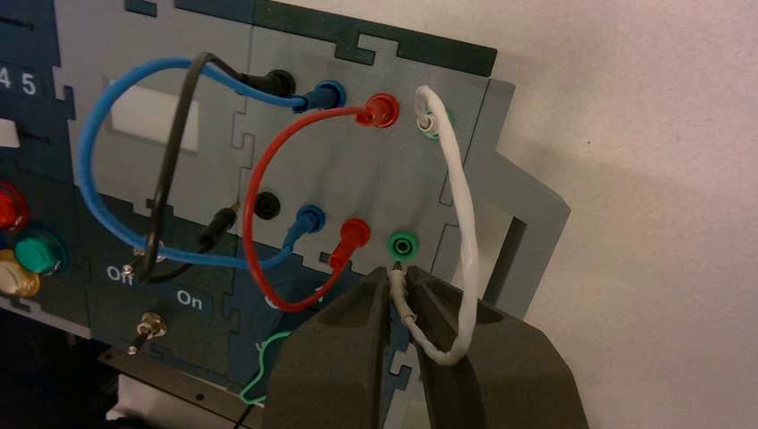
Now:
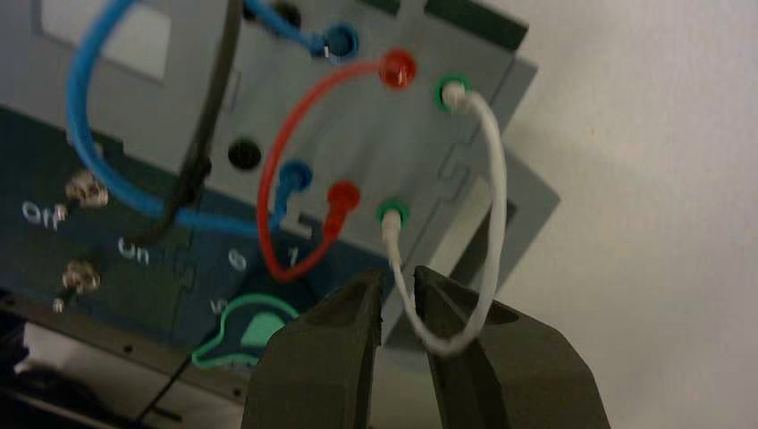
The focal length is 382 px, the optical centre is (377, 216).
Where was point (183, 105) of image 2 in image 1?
[215, 171]
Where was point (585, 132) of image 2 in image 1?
[589, 144]
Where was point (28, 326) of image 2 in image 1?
[120, 377]
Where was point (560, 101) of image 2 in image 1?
[557, 119]
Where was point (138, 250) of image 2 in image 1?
[193, 299]
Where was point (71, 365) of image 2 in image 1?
[155, 413]
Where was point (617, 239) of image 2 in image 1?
[651, 247]
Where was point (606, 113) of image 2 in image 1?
[607, 123]
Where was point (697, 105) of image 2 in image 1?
[703, 101]
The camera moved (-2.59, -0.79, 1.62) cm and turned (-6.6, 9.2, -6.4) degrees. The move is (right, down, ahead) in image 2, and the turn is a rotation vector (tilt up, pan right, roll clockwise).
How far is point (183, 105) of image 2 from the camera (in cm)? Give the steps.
In image 1: (215, 171)
Lens distortion: small
Corrected for the turn = (215, 171) rotated by (6.6, -9.2, 6.4) degrees = (141, 96)
Disparity in x = 141 - 183 = -42 px
Pixels from centre = 141 - 377 = -236 px
Depth = (focal length · move right - pixels from centre · move ahead) / disparity = (382 · (-2.59) - (-236) · 1.62) / (-42) = (-989.38 - (-382.32)) / (-42) = -607.06 / (-42) = 14.5 cm
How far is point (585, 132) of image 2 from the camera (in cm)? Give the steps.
In image 1: (589, 144)
Lens distortion: small
Corrected for the turn = (589, 144) rotated by (6.6, -9.2, 6.4) degrees = (527, 124)
Disparity in x = 527 - 585 = -58 px
Pixels from centre = 527 - 377 = 150 px
Depth = (focal length · move right - pixels from centre · move ahead) / disparity = (382 · (-2.59) - 150 · 1.62) / (-58) = (-989.38 - 243) / (-58) = -1232.38 / (-58) = 21.2 cm
